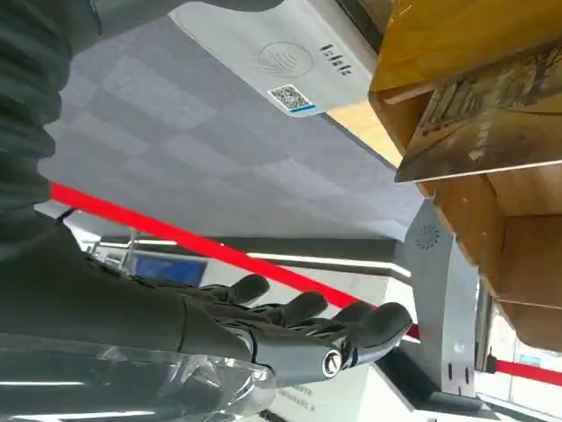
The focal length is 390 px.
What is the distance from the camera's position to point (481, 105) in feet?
0.368

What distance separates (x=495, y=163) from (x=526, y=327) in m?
0.164

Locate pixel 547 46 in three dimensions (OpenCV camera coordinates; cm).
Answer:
(7.7, -4.8, 10.5)

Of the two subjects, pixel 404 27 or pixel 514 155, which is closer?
pixel 514 155

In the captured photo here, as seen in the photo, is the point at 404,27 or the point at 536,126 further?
the point at 404,27

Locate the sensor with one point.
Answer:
(274, 51)

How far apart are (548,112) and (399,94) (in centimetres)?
6.4

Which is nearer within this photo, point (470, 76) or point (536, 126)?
point (536, 126)

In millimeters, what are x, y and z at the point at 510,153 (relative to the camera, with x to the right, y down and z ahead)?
(58, -15, 92)

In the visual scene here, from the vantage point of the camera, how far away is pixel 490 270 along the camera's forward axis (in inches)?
7.99

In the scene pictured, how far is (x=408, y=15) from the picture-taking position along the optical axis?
160 mm

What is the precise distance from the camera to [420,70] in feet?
0.464

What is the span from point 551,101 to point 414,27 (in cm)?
8.0

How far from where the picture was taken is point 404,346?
1181 millimetres

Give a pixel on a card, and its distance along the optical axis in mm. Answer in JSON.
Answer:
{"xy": [510, 107], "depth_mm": 102}

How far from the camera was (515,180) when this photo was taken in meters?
0.199

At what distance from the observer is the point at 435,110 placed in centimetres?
12.8

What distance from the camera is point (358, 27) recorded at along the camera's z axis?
0.176 metres

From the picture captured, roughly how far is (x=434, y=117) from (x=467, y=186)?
0.087 m
